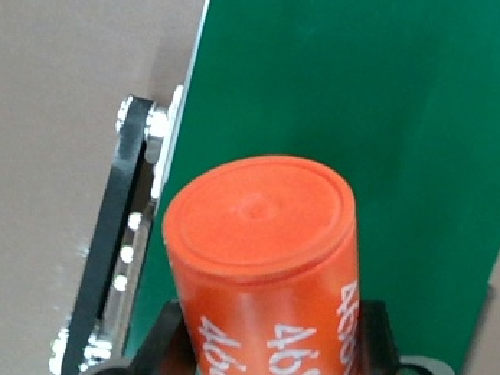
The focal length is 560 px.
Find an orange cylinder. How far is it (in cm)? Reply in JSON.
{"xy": [271, 307], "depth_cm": 12.0}
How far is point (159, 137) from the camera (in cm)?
25.3
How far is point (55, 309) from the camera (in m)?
0.298
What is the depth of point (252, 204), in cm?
13.6
